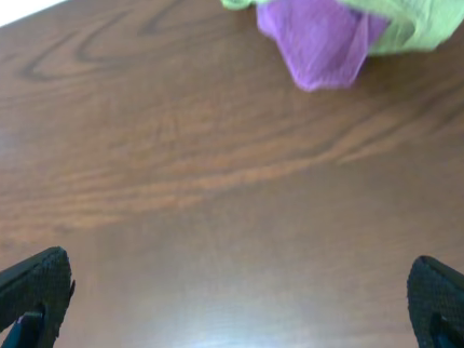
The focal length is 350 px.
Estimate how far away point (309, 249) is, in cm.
35.0
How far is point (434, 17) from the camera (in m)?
0.336
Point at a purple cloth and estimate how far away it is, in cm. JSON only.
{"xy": [323, 32], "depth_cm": 34.8}
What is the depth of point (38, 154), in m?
0.464
